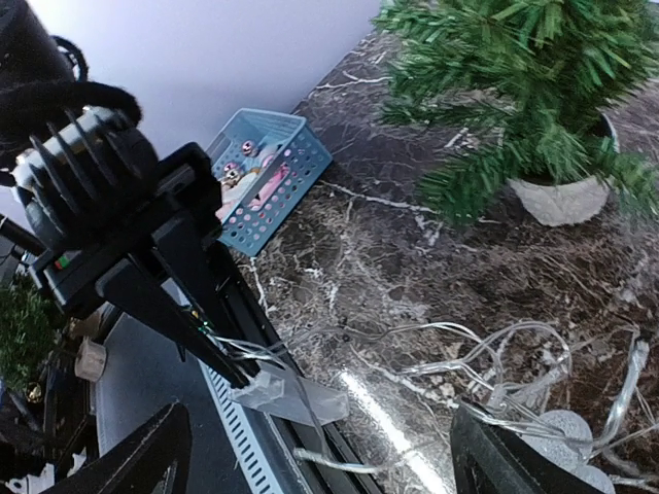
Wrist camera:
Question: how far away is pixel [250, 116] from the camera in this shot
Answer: 65.3 centimetres.

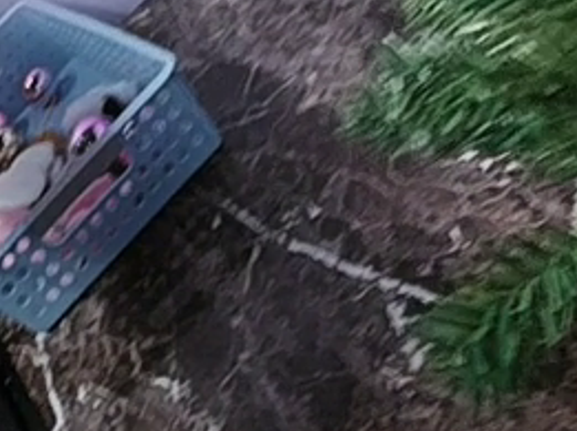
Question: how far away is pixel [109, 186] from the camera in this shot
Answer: 48.5 centimetres.

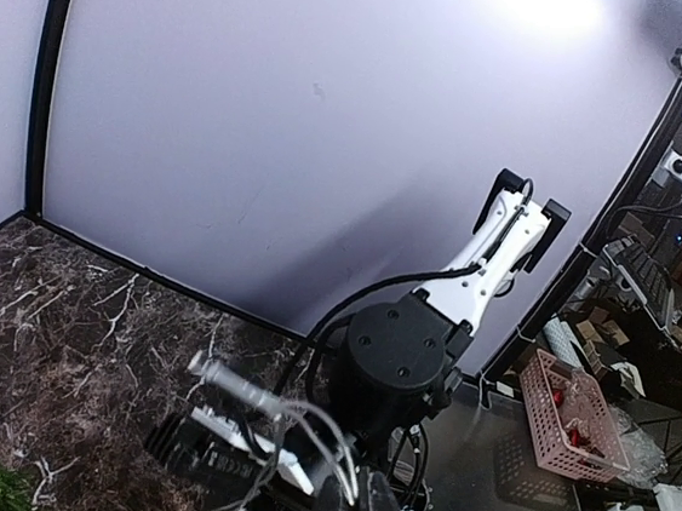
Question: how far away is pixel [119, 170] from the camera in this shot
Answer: 68.1 centimetres.

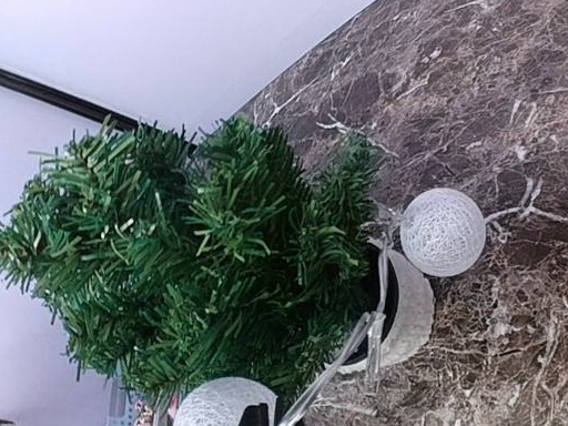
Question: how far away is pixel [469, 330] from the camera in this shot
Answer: 25.3 centimetres.

